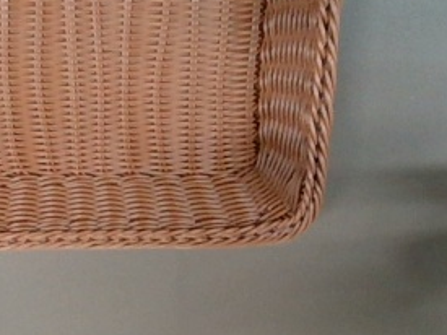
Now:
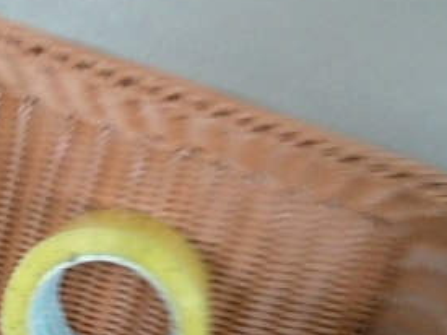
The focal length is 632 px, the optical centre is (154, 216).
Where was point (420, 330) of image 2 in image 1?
[297, 0]
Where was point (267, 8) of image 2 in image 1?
out of view
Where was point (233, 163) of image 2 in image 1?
out of view
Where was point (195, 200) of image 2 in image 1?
out of view
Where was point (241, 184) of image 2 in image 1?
out of view
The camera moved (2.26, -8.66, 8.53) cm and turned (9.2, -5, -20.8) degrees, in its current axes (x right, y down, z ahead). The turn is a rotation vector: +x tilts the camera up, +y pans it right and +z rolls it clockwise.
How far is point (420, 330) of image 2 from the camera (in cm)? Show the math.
Same point in image 1: (297, 0)
Lens distortion: small
Without the rotation = (297, 0) rotated by (-9.2, 5, 20.8) degrees = (399, 175)
Parallax in y = 175 - 330 = -155 px
Pixels from centre = 175 - 216 = -41 px
Depth = (focal length · move down - pixels from centre · move ahead) / parallax = (632 · (-8.66) - (-41) · 8.53) / (-155) = (-5473.12 - (-349.73)) / (-155) = -5123.39 / (-155) = 33.1 cm
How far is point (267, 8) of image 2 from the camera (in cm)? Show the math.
Same point in image 1: out of view, so can't triangulate
Depth by eye ≈ 34.4 cm
